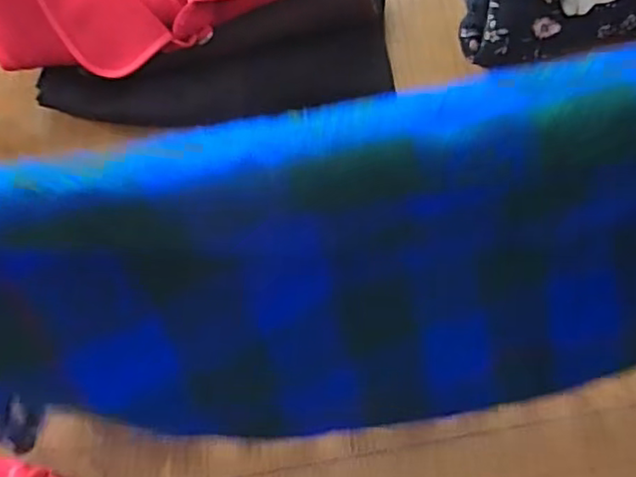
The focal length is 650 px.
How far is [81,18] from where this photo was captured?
57.1cm

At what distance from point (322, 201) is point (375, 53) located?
0.400 metres

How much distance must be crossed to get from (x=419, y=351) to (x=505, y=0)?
338 millimetres

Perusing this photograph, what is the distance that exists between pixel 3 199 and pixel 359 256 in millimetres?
185

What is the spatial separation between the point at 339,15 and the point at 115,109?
0.228 metres

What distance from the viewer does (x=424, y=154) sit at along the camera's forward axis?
23.6 centimetres

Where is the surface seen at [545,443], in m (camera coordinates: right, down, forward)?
(0.190, 0.166, 0.542)

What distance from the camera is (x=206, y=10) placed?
0.568 m

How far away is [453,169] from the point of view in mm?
242

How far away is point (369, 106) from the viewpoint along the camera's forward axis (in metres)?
0.245

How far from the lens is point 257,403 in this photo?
0.430 metres

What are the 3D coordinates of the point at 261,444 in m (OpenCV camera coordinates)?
(-0.040, 0.161, 0.565)

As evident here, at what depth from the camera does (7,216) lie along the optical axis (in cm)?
22.7

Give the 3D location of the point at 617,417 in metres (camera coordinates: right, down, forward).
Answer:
(0.253, 0.148, 0.540)

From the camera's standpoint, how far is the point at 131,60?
0.585m

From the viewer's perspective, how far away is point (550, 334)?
1.439ft
